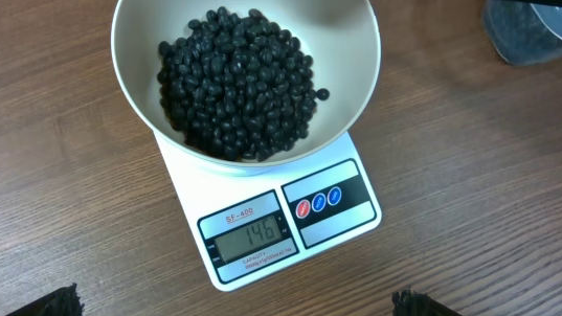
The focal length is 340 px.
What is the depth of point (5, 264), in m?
0.272
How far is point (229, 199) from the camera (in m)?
0.272
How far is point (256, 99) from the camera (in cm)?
24.8
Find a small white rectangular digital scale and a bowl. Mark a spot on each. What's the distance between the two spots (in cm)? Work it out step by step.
Small white rectangular digital scale: pixel (270, 218), depth ≈ 27.4 cm
Bowl: pixel (333, 25), depth ≈ 25.2 cm
Difference in the image plane ≈ 15.2 cm
Depth difference = 27.4 - 25.2 = 2.2 cm
Total distance = √(difference in the image plane² + depth difference²) = √(15.2² + 2.2²) = 15.4 cm
